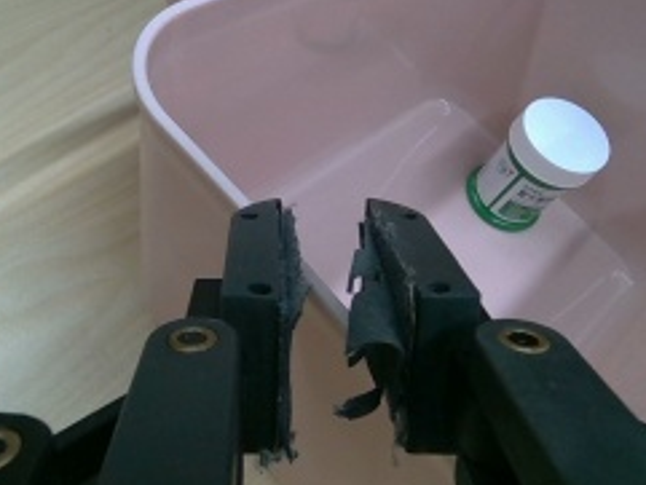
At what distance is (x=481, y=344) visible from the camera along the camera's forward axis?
2.87 inches

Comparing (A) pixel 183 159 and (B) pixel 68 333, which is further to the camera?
(B) pixel 68 333

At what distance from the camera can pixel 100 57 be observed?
0.912 ft

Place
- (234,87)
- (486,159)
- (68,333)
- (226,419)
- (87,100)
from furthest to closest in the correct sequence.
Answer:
(486,159), (87,100), (68,333), (234,87), (226,419)

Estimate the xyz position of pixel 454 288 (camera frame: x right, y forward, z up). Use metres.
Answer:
(0.017, 0.080, -0.006)

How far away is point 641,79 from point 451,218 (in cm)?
9.9

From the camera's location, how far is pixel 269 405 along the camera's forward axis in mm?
77

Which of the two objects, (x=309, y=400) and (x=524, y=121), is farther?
(x=524, y=121)

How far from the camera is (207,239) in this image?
126 mm

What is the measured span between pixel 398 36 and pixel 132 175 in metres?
0.13

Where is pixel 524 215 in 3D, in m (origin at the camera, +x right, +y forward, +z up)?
(0.095, 0.284, 0.013)

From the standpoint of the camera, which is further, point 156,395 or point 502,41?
point 502,41

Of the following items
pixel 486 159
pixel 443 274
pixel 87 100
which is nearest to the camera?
pixel 443 274

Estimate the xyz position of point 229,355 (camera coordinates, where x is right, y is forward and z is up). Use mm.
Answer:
(-11, 68, -13)

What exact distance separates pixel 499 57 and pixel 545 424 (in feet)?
0.86

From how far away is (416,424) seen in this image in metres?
0.08

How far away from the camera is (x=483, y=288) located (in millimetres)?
276

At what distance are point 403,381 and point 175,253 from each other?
97 mm

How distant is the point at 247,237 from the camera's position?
0.292 feet

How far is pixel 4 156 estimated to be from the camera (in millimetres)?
238

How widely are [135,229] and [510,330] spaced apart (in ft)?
0.64

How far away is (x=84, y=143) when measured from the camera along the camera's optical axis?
9.91 inches

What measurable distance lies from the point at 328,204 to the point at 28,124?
141 mm
